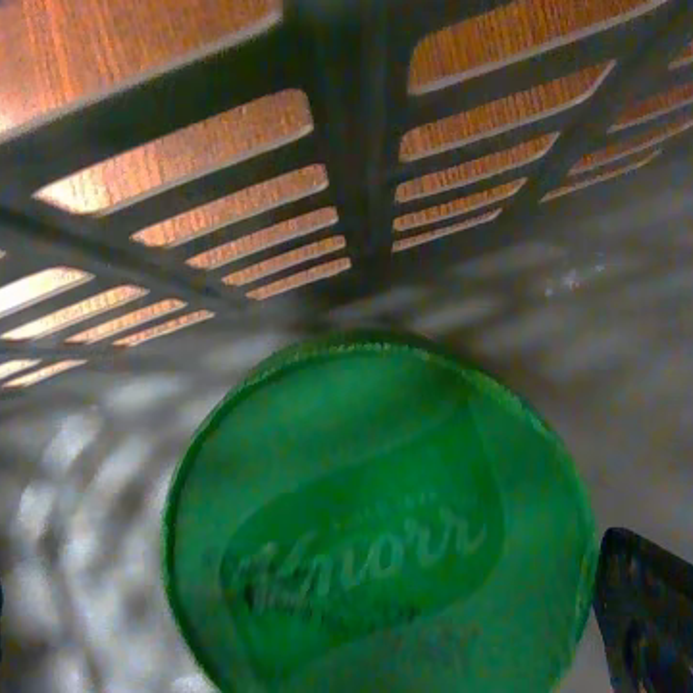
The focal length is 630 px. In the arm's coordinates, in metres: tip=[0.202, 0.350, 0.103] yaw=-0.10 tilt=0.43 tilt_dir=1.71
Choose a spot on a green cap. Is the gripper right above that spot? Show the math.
Green cap: pixel (382, 539)
Going straight down, the gripper lands at: (294, 568)
Gap right in the picture ≈ 0.013 m
Gap up in the picture ≈ 0.005 m
Picture right, in the arm's axes = (cos(yaw), sin(yaw)) = (cos(-0.10), sin(-0.10)) = (0.995, -0.100)
Picture up, in the arm's axes = (-sin(yaw), cos(yaw)) = (0.100, 0.995)
Move = gap right * picture right + gap up * picture up = 0.013 * (0.995, -0.100) + 0.005 * (0.100, 0.995) = (0.013, 0.004) m
Goal = tip + move = (0.202, 0.350) + (0.013, 0.004) = (0.215, 0.354) m
Length of the move = sqrt(0.013^2 + 0.004^2) = 0.014 m
Lined up (within 0.02 m)? 0.014 < 0.02, so yes
